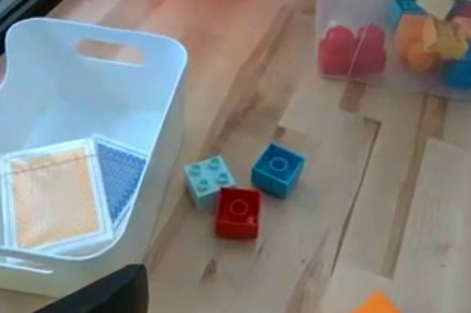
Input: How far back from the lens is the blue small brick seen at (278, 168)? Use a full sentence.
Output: The distance between the lens and the blue small brick seen at (278, 168) is 15.3 inches.
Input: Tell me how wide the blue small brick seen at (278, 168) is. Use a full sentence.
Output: The real-world width of the blue small brick seen at (278, 168) is close to 1.5 inches.
